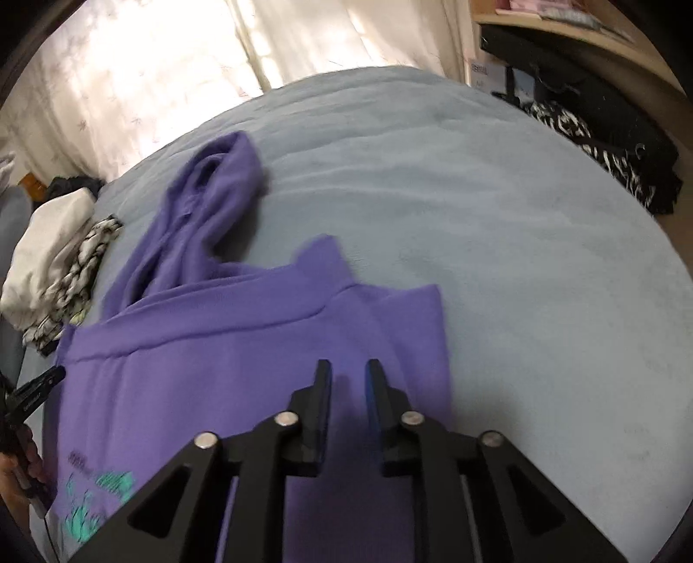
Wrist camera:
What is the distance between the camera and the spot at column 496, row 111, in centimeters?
About 34.1 centimeters
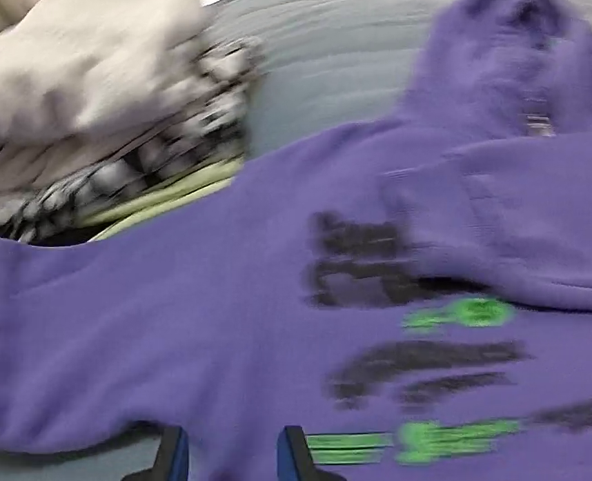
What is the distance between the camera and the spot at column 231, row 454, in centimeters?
About 15.7 centimeters
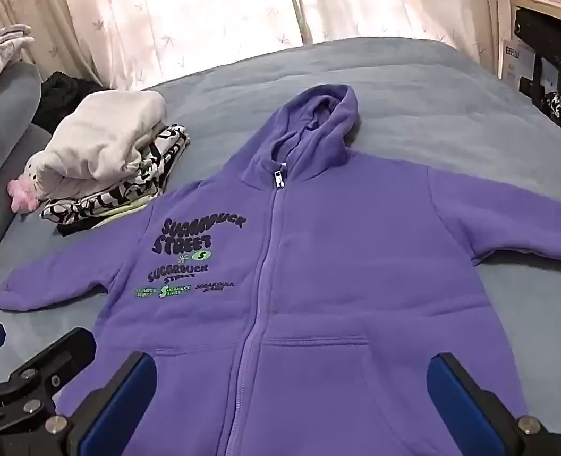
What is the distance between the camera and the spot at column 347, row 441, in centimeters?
About 21.2 centimeters
